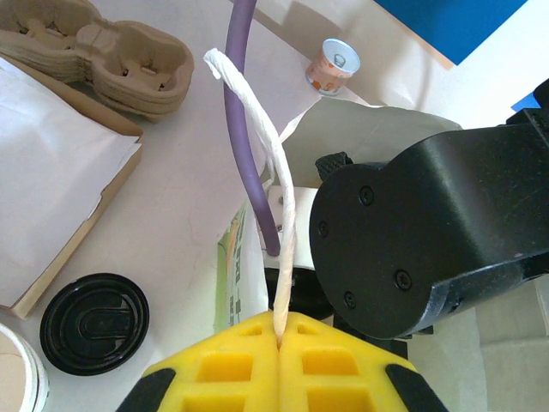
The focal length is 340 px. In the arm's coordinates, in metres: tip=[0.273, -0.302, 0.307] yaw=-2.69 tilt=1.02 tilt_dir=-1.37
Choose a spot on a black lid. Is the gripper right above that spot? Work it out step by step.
Black lid: pixel (94, 325)
Spot straight below the gripper: (169, 378)
Gap right in the image ≈ -0.076 m
Gap up in the image ≈ 0.042 m
Image right, in the arm's axes = (cos(yaw), sin(yaw)) = (cos(-2.69), sin(-2.69)) = (-0.900, -0.436)
Image up, in the arm's axes = (-sin(yaw), cos(yaw)) = (0.436, -0.900)
Move = gap right × image right + gap up × image up = -0.076 × (-0.900, -0.436) + 0.042 × (0.436, -0.900) = (0.087, -0.005) m
Target = tip + move = (0.273, -0.302) + (0.087, -0.005) = (0.360, -0.307) m
Length of the move = √(0.087² + (-0.005)²) = 0.087 m
Lined up (within 0.02 m)? 0.087 ≥ 0.02, so no
